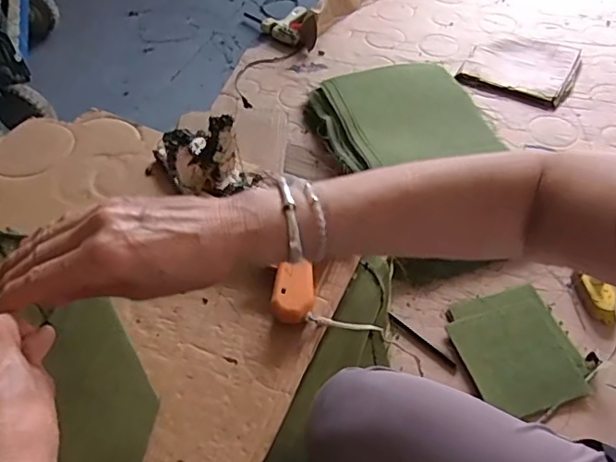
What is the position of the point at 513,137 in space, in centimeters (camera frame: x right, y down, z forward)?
(50.5, -23.0, 130.2)

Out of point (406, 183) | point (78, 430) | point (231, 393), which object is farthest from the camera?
point (231, 393)

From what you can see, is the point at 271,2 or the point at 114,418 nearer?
the point at 114,418

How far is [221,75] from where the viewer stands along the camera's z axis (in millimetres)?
1545

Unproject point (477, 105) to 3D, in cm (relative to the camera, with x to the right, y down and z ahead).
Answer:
(43.2, -32.0, 136.4)

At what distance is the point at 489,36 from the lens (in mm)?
1568

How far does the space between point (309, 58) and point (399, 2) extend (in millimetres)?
413

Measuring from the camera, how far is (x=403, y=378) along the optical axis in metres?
0.458

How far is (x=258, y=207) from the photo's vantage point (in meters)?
0.347

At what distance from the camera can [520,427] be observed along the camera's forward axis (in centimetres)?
46.1

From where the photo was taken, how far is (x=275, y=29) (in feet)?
5.339

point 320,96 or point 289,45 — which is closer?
point 320,96

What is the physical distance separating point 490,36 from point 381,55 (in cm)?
33.0

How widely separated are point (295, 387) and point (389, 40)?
50.14 inches

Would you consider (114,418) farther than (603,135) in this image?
No

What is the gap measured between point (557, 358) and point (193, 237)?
811 millimetres

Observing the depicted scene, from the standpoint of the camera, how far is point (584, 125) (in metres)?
1.308

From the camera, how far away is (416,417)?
0.428 metres

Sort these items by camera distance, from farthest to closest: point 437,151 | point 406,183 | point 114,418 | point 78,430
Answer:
point 437,151 → point 114,418 → point 78,430 → point 406,183

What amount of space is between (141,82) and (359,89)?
24.74 inches

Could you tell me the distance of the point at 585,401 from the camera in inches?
34.14

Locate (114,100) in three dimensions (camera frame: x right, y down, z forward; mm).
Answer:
(-508, -344, 1471)
